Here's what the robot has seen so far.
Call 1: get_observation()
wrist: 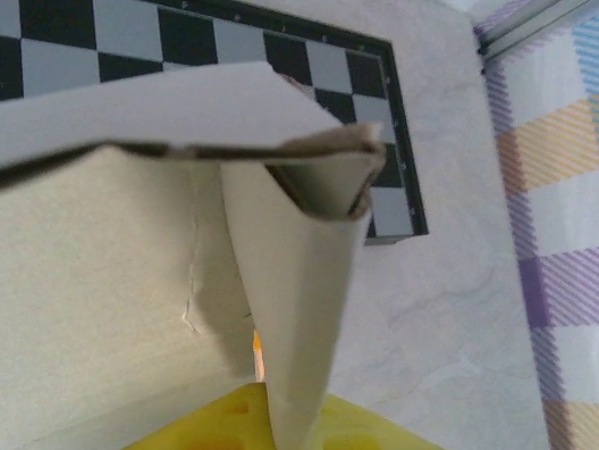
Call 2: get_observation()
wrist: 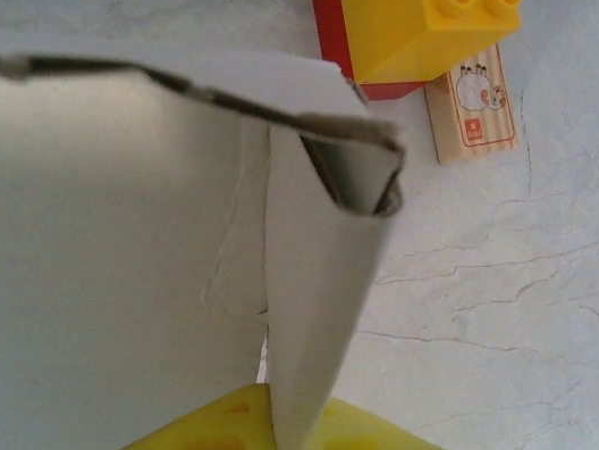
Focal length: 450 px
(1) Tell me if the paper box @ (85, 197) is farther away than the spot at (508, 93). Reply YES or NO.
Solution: NO
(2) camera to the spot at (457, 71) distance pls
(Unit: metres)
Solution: approx. 0.175 metres
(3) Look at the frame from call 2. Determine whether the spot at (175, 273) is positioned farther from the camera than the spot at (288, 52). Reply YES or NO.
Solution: NO
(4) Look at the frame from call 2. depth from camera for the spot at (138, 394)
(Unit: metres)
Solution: approx. 0.122 metres
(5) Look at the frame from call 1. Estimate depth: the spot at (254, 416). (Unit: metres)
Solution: approx. 0.076 metres
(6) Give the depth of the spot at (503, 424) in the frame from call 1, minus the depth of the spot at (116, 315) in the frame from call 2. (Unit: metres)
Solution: 0.328 metres
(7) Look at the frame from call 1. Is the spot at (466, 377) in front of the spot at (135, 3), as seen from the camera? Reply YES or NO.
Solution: NO
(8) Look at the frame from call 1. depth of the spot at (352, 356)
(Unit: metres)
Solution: approx. 0.364 metres
